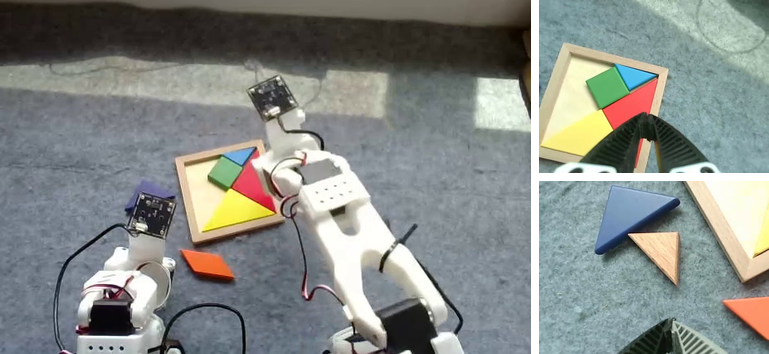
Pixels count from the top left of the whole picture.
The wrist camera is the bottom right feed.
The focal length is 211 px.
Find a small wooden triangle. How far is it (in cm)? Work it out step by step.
Position in the image: (661, 252)
Endpoints: (652, 260), (679, 234)
Size in pixels = sqrt((679 - 652)^2 + (260 - 234)^2) = 37 px
Physical size: about 2.4 cm
Depth = focal length * physical size / size in pixels = 211 * 2.4 / 37 = 13.7 cm
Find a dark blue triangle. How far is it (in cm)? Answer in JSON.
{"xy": [629, 213], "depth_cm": 13.8}
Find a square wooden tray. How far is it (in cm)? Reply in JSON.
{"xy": [726, 238], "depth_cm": 13.0}
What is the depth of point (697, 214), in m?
0.142
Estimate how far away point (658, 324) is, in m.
0.124
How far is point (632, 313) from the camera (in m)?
0.142
